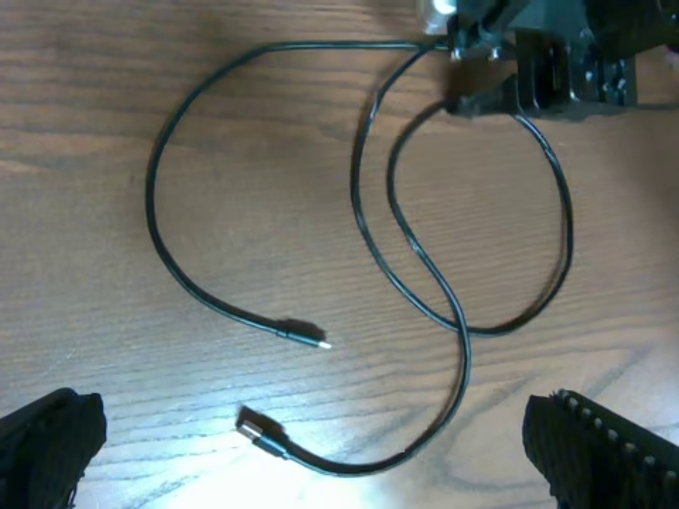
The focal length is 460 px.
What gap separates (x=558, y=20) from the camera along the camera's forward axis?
0.746 feet

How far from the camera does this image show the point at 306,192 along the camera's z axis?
0.293 meters

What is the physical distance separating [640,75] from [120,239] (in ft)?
1.356

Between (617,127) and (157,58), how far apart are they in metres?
0.345

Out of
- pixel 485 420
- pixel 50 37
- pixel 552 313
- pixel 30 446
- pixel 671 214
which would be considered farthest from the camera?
pixel 671 214

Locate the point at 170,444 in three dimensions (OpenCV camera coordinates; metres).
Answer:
(-0.098, 0.110, 0.260)

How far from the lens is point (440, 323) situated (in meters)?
0.314

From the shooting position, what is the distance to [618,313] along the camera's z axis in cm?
36.0

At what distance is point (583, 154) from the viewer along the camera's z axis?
360 millimetres

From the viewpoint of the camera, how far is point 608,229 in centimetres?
36.2

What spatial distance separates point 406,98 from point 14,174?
24.6 centimetres

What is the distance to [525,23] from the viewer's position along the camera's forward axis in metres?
0.211

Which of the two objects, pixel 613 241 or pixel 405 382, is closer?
pixel 405 382

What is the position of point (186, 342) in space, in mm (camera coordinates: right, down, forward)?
(-90, 52, 266)

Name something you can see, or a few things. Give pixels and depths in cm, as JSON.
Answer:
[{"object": "dark plug", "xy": [255, 423], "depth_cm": 27.5}, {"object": "whitish-tipped plug", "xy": [310, 340], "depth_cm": 28.6}]

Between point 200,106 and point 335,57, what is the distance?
9.6 centimetres

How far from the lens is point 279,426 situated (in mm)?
279

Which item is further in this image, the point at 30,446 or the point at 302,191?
the point at 302,191
